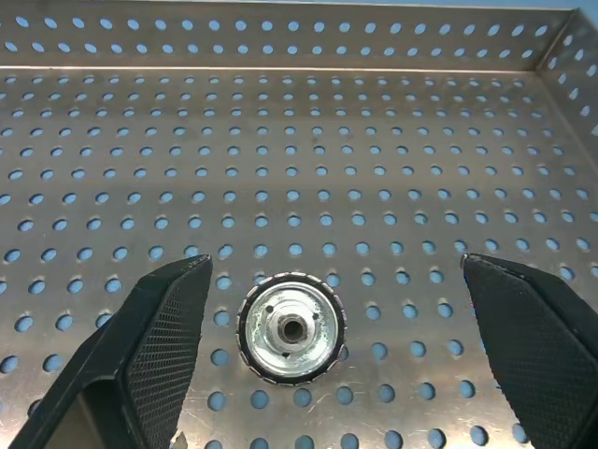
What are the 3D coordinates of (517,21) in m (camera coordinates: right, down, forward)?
(0.168, -0.147, 0.274)

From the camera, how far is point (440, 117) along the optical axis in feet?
0.842

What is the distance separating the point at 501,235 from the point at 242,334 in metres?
0.153

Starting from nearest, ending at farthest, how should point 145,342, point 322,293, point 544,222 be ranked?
point 145,342 < point 322,293 < point 544,222

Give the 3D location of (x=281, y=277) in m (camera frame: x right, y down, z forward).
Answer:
(-0.005, 0.027, 0.178)

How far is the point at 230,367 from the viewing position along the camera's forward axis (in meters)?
0.162

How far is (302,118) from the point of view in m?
0.251

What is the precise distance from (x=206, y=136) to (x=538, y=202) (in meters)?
0.208

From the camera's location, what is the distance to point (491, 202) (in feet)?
0.722

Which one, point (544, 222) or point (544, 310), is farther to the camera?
point (544, 222)

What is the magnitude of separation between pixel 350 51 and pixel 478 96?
0.328ft

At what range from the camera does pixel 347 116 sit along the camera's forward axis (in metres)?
0.254

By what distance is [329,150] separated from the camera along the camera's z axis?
0.236 metres

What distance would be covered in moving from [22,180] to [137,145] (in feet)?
0.218

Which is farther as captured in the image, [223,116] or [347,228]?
[223,116]

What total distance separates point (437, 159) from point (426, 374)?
0.438ft

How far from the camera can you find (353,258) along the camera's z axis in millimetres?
195

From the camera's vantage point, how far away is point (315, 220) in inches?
8.15

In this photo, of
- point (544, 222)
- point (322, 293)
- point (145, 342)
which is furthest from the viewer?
point (544, 222)

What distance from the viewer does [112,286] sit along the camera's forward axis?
0.596 feet

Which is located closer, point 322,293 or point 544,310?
point 544,310

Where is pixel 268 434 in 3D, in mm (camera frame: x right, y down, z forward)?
(-9, 86, 148)
